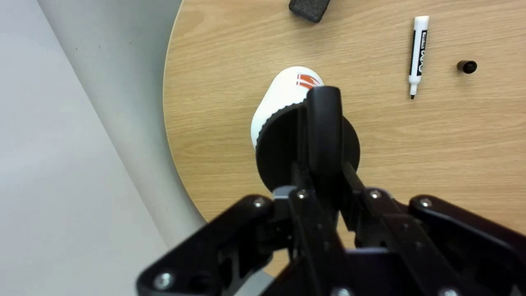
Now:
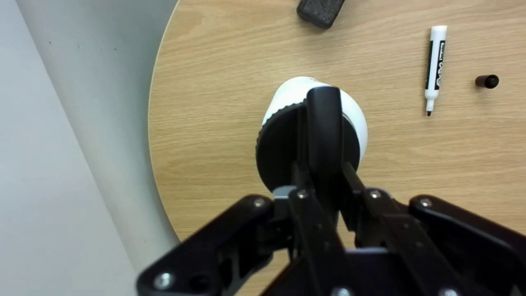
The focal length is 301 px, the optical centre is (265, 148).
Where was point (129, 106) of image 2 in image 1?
[147, 94]
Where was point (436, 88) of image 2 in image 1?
[418, 74]
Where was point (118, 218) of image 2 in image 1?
[144, 192]
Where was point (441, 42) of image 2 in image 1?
[423, 31]
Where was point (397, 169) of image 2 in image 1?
[384, 146]
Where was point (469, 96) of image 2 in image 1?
[451, 80]
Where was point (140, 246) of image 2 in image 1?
[164, 213]
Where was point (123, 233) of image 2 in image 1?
[149, 204]
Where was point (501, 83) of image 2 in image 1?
[480, 68]
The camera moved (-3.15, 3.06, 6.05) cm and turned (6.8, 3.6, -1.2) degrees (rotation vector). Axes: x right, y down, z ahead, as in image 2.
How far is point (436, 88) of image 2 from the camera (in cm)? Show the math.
In image 1: (418, 74)
Lens distortion: small
With the camera's turn undone = (418, 74) rotated by (-6.8, -3.6, 1.2) degrees = (393, 115)
Parallax in x = 393 - 436 = -43 px
Pixels from centre = 393 - 265 = 128 px
Depth = (focal length × move right - pixels from centre × move ahead) / parallax = (301 × (-3.15) - 128 × 6.05) / (-43) = (-948.15 - 774.4) / (-43) = -1722.55 / (-43) = 40.1 cm
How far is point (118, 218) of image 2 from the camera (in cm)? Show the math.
In image 1: (144, 192)
Lens distortion: small
With the camera's turn undone = (144, 192) rotated by (-6.8, -3.6, 1.2) degrees = (117, 228)
Parallax in y = 228 - 218 = 10 px
Pixels from centre = 228 - 148 = 80 px
Depth = (focal length × move down - pixels from centre × move ahead) / parallax = (301 × 3.06 - 80 × 6.05) / 10 = (921.06 - 484) / 10 = 437.06 / 10 = 43.7 cm
